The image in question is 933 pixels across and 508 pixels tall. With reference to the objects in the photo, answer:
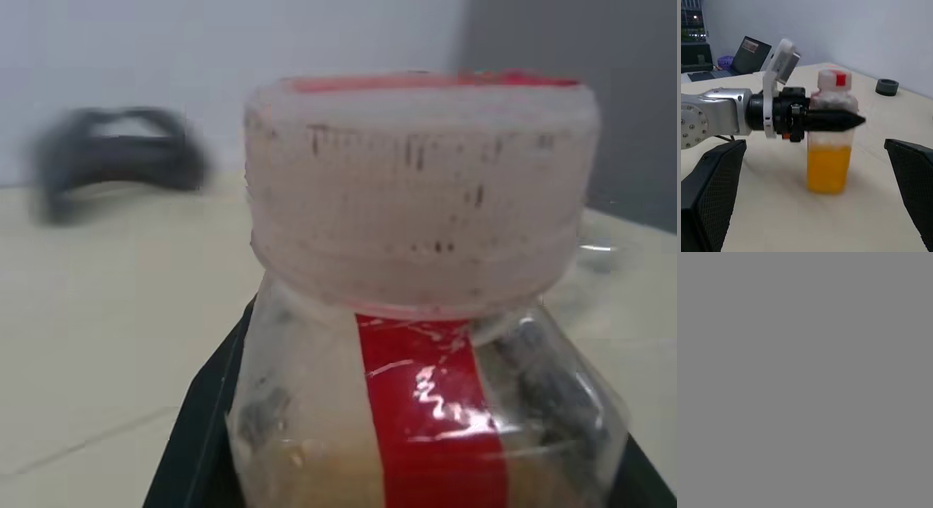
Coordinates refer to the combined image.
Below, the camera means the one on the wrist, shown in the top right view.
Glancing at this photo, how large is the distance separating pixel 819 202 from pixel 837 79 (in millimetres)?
165

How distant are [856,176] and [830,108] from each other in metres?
0.140

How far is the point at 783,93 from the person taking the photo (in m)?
0.255

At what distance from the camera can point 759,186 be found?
294mm

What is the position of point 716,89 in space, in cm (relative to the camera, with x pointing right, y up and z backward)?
(-11.4, 4.7, -25.5)

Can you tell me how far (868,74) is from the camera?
811 millimetres

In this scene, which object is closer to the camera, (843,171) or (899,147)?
(899,147)

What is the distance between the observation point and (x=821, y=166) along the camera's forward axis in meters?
0.273

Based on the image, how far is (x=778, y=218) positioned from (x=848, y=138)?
132 millimetres

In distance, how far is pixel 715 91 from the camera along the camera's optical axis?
9.80 inches

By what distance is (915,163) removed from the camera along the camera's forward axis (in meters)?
0.081

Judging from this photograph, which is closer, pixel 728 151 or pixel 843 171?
pixel 728 151

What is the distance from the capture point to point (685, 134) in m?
0.223

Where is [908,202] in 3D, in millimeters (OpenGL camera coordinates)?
(41, -31, -85)

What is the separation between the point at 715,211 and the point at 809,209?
0.224 metres

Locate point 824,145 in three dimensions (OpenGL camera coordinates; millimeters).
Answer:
(21, -24, -256)

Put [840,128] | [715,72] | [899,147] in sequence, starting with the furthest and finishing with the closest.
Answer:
[715,72] → [840,128] → [899,147]

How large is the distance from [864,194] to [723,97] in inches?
9.14

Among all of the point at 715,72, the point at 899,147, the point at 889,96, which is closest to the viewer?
the point at 899,147

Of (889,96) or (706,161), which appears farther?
(889,96)

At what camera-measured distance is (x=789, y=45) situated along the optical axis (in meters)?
0.251

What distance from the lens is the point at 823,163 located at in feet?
0.886

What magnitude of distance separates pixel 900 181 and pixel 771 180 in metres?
0.241
